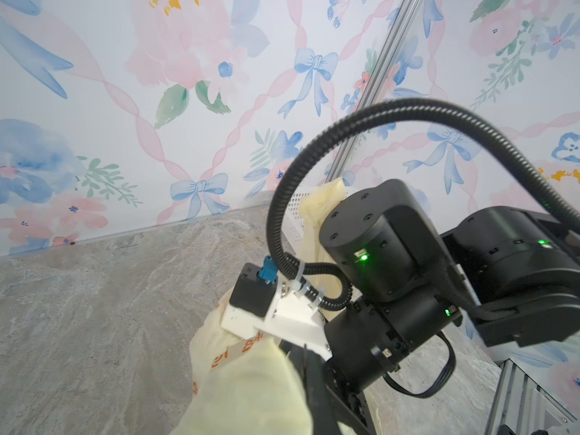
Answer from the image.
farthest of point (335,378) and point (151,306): point (151,306)
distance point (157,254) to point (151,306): 0.116 m
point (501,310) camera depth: 0.139 m
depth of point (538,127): 0.511 m
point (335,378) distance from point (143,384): 0.328 m
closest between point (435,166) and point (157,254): point (157,254)
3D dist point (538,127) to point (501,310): 0.613 m
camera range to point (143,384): 0.360 m
